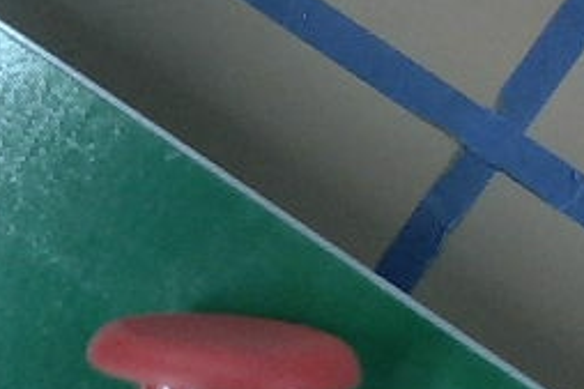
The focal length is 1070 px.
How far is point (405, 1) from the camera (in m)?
0.24
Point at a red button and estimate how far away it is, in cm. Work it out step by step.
Pixel: (214, 374)
Edge pixels: (92, 364), (358, 384)
Apparent size = sqrt((358 - 92)**2 + (384 - 364)**2) = 267 px
Actual size ~ 4.1 cm
Depth = focal length * actual size / apparent size = 1070 * 4.1 / 267 = 16.4 cm
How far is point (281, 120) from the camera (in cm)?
24.4
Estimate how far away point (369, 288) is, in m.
0.17
